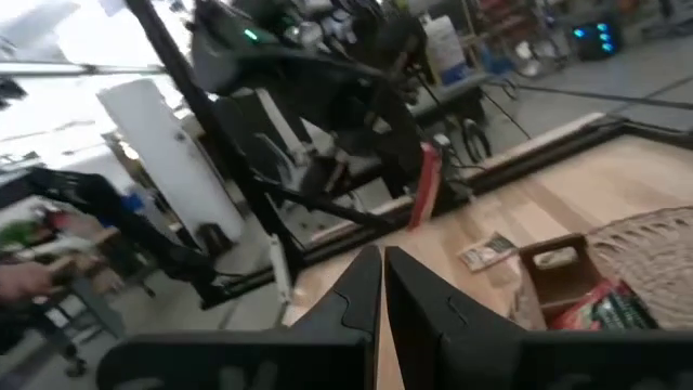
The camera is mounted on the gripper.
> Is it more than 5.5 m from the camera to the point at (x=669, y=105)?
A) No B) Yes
A)
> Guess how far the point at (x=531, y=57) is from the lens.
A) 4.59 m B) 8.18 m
A)
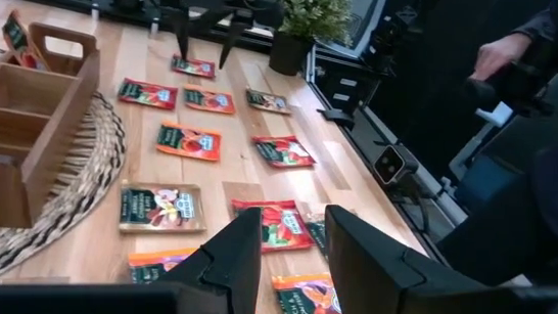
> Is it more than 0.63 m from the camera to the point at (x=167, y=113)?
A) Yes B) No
B)
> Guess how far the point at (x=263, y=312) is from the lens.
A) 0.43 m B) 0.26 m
B)
